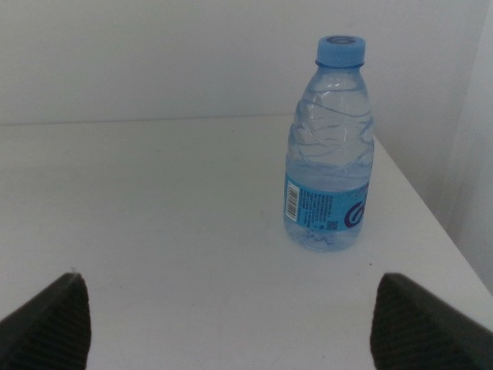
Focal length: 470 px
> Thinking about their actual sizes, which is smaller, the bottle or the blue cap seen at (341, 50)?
blue cap
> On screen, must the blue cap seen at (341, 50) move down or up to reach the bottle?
down
